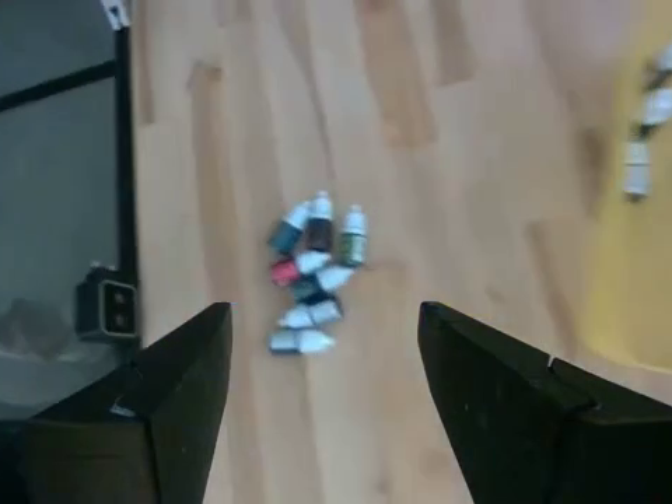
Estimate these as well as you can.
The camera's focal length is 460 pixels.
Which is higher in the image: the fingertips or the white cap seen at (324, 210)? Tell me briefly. The white cap seen at (324, 210) is higher in the image.
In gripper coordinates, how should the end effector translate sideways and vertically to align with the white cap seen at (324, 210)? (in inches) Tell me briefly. Go 0.6 inches right and 1.7 inches down.
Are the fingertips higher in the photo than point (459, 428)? Yes.
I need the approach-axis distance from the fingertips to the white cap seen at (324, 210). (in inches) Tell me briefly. Estimated 10.0 inches.
